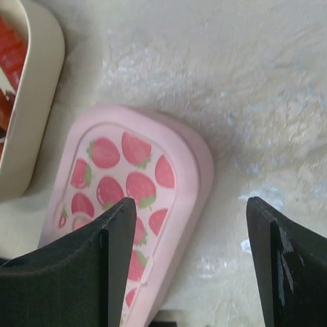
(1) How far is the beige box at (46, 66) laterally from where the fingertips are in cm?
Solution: left: 11.6 cm
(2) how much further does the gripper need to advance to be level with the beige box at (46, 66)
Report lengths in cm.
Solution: 14.0 cm
